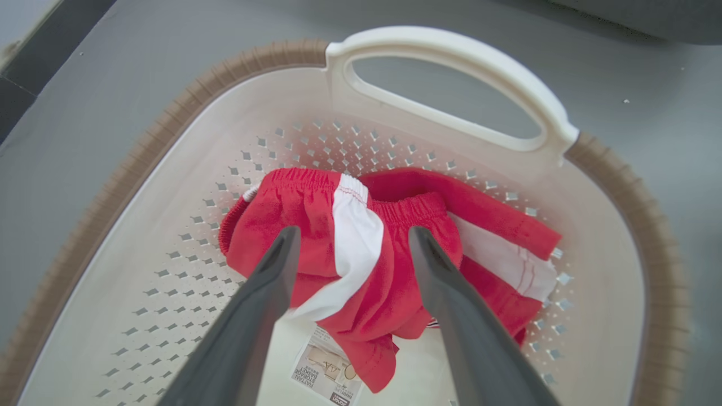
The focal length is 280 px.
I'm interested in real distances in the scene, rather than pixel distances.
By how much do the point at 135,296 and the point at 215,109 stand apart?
13.3 centimetres

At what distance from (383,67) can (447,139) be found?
233mm

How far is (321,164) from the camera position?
0.748ft

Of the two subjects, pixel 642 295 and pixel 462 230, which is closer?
pixel 642 295

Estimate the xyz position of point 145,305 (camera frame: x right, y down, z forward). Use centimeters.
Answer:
(-15.0, 6.3, 18.4)

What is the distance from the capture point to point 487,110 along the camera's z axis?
316mm

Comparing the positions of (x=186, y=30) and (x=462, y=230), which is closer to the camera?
(x=462, y=230)

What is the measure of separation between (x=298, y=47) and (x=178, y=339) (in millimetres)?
245

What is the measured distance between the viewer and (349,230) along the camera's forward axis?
0.152m

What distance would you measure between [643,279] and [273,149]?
0.221 meters

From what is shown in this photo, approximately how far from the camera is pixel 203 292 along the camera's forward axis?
236 millimetres

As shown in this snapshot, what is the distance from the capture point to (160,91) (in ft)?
1.210

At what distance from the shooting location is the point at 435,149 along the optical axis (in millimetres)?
167

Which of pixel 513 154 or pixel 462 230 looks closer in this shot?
pixel 513 154

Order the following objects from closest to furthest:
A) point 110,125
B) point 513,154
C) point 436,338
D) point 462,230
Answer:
1. point 513,154
2. point 462,230
3. point 436,338
4. point 110,125

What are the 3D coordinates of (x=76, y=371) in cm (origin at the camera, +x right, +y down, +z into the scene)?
(-17.1, 9.5, 15.2)

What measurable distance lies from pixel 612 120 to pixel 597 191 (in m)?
0.272

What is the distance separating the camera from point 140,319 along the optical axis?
185 millimetres

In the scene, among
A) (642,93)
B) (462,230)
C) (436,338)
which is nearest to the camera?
(462,230)

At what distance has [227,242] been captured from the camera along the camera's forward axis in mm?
210

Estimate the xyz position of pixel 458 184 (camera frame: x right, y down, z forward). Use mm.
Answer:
(60, -19, 169)

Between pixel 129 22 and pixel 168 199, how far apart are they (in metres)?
0.451

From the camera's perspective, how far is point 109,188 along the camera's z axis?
0.422 feet
